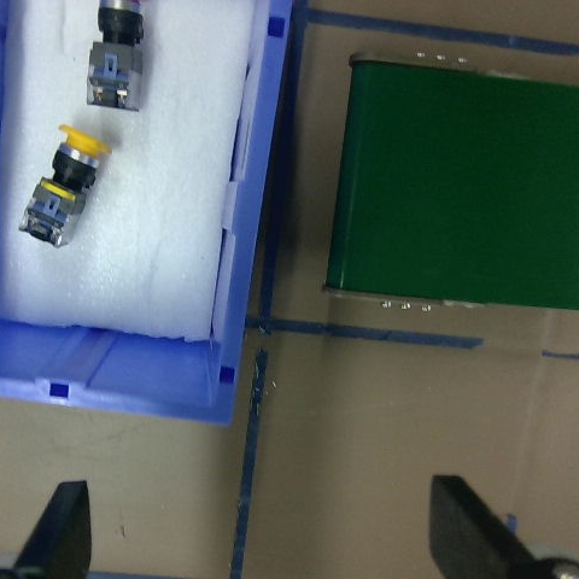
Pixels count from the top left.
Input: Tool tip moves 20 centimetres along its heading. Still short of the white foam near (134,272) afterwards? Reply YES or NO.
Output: YES
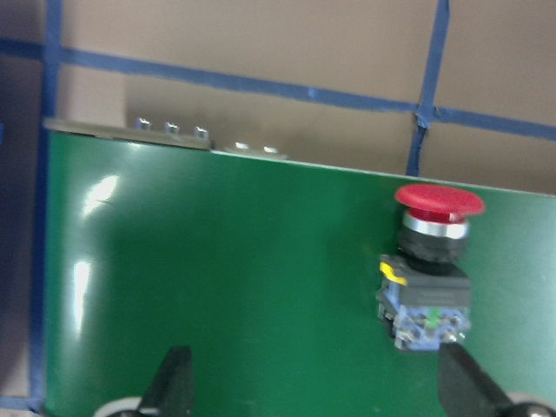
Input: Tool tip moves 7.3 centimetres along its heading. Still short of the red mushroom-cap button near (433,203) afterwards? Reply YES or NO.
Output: NO
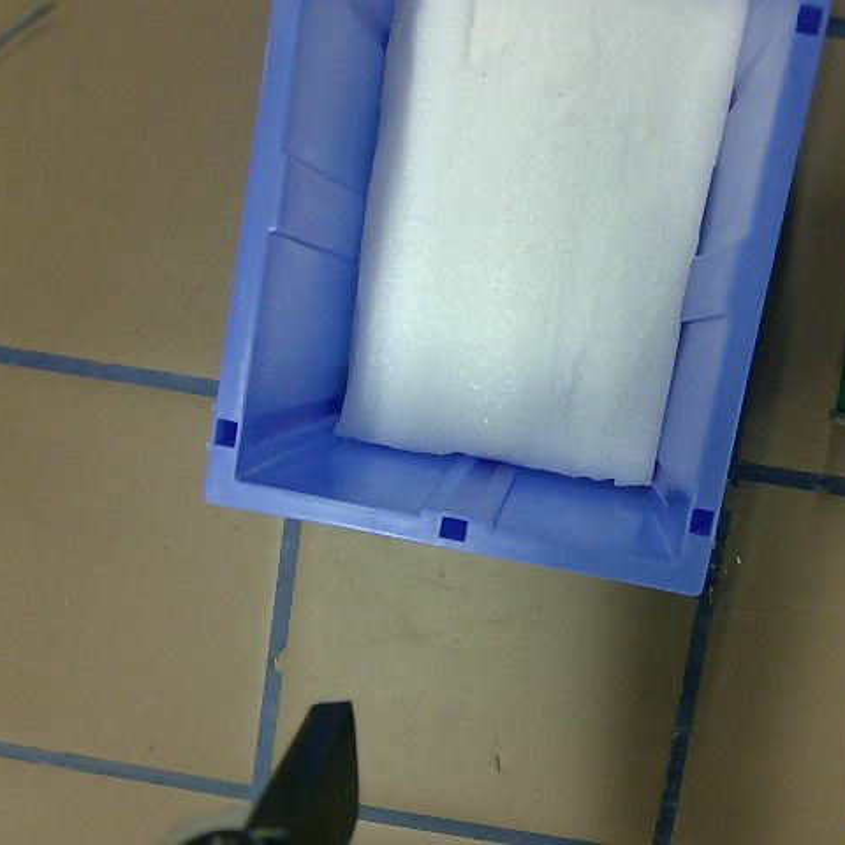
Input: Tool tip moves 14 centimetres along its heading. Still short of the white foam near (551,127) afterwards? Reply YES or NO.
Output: YES
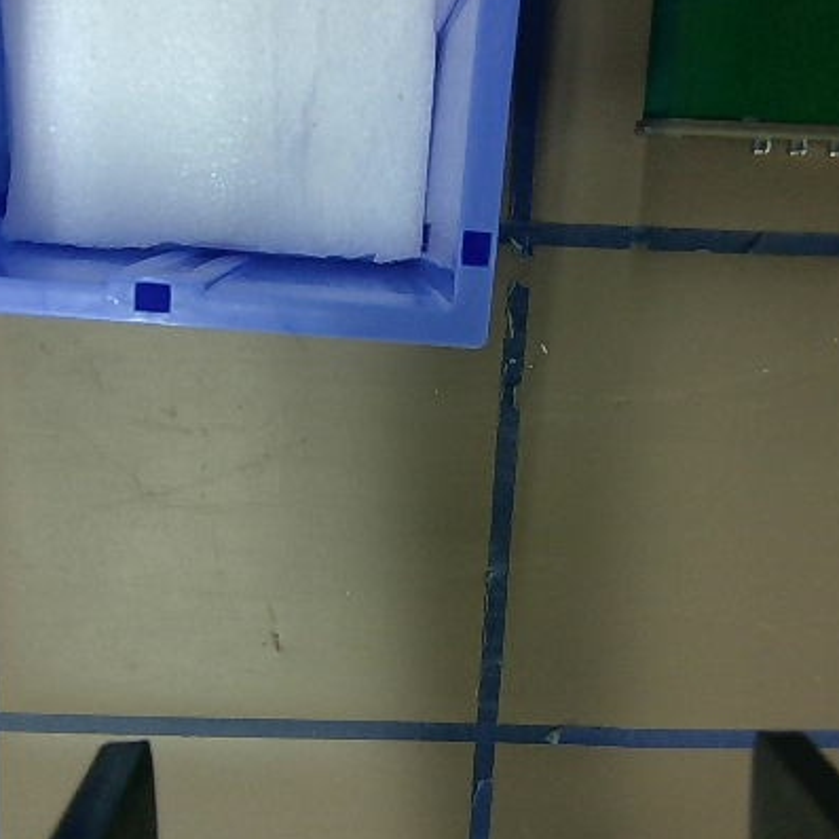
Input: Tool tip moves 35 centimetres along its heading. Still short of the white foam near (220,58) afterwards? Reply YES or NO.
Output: NO
